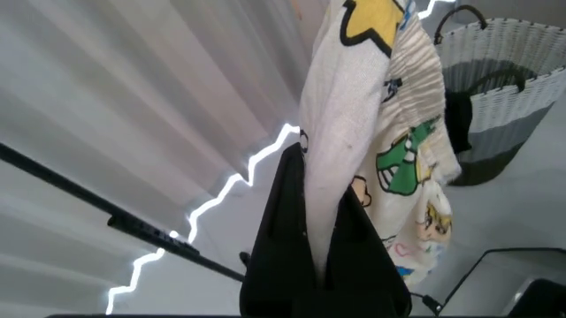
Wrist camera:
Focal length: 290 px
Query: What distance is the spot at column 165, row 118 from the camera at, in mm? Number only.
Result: 1088
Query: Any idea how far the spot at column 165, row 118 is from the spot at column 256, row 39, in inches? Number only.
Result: 18.5
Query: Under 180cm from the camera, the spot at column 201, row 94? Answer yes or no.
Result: Yes.
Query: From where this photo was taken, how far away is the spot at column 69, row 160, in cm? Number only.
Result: 94.6
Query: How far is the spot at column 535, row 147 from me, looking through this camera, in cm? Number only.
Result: 103.7
